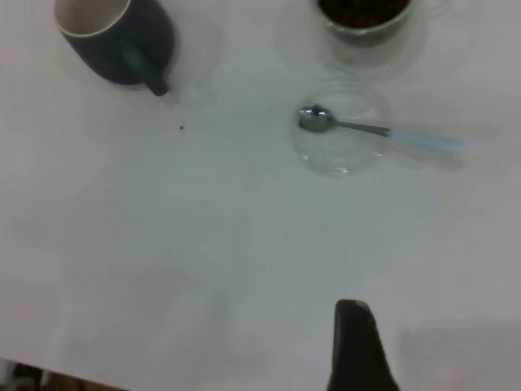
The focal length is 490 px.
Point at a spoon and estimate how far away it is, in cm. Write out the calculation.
Pixel: (317, 118)
Edges: (299, 114), (459, 153)
Span in pixels = sqrt((459 - 299)**2 + (153 - 114)**2) = 165 px
Real span ~ 14.0 cm
Depth = focal length * real span / span in pixels = 490 * 14.0 / 165 = 41.6 cm
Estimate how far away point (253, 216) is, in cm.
43.7
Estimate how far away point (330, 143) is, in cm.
43.7
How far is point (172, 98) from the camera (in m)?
0.490
